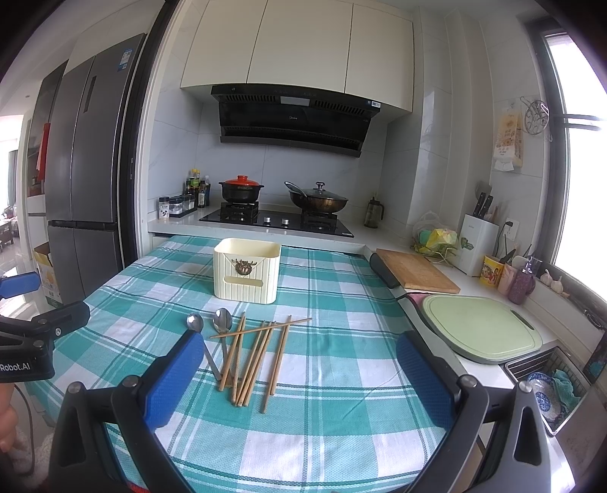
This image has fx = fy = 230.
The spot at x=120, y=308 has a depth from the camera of 43.6 centimetres.
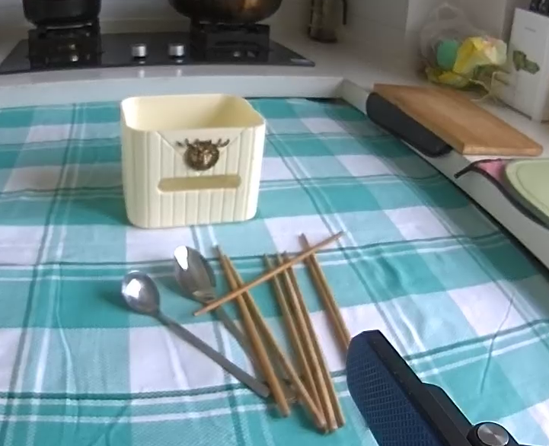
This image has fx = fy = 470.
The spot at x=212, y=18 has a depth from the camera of 108.5 centimetres.
